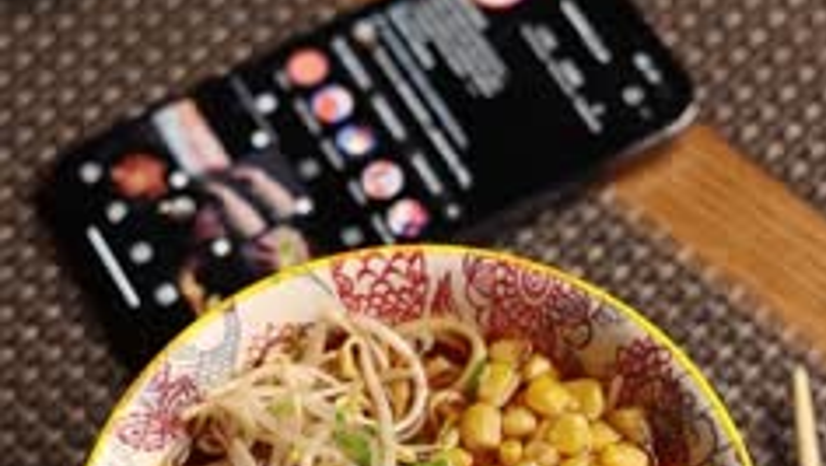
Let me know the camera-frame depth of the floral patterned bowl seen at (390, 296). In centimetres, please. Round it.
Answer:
79 centimetres
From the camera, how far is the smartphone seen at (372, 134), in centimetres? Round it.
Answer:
88 centimetres
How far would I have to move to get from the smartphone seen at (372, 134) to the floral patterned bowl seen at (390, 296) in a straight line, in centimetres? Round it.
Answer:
10 centimetres
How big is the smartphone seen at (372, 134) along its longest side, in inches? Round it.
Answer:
6 inches
